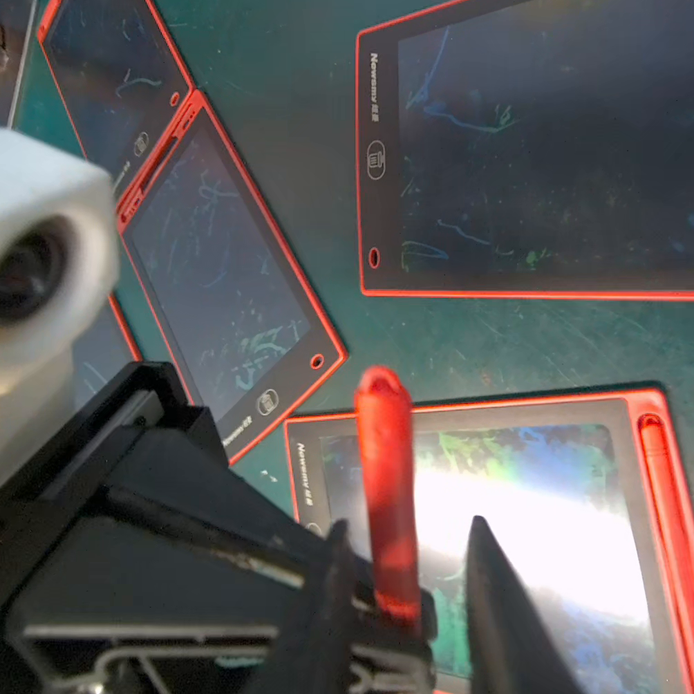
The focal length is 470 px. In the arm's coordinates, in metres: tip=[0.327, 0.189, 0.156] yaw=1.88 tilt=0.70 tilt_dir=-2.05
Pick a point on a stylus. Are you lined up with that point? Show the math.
Stylus: at (381, 395)
Spot straight below the gripper: (422, 561)
Gap right in the image ≈ -0.002 m
Gap up in the image ≈ 0.033 m
Image right, in the arm's axes = (cos(yaw), sin(yaw)) = (cos(1.88), sin(1.88)) = (-0.304, 0.953)
Image up, in the arm's axes = (-sin(yaw), cos(yaw)) = (-0.953, -0.304)
Move = gap right * image right + gap up * image up = -0.002 * (-0.304, 0.953) + 0.033 * (-0.953, -0.304) = (-0.031, -0.012) m
New position = tip + move = (0.327, 0.189) + (-0.031, -0.012) = (0.296, 0.177) m
Distance to move = sqrt((-0.031)^2 + (-0.012)^2) = 0.033 m
Lined up (within 0.02 m)? 0.033 >= 0.02, so no
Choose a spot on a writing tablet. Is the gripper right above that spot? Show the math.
Writing tablet: at (621, 124)
Spot straight below the gripper: (422, 561)
Gap right in the image ≈ 0.024 m
Gap up in the image ≈ 0.121 m
Image right, in the arm's axes = (cos(yaw), sin(yaw)) = (cos(1.88), sin(1.88)) = (-0.304, 0.953)
Image up, in the arm's axes = (-sin(yaw), cos(yaw)) = (-0.953, -0.304)
Move = gap right * image right + gap up * image up = 0.024 * (-0.304, 0.953) + 0.121 * (-0.953, -0.304) = (-0.123, -0.014) m
New position = tip + move = (0.327, 0.189) + (-0.123, -0.014) = (0.204, 0.175) m
Distance to move = sqrt((-0.123)^2 + (-0.014)^2) = 0.124 m
Lined up (within 0.02 m)? 0.124 >= 0.02, so no
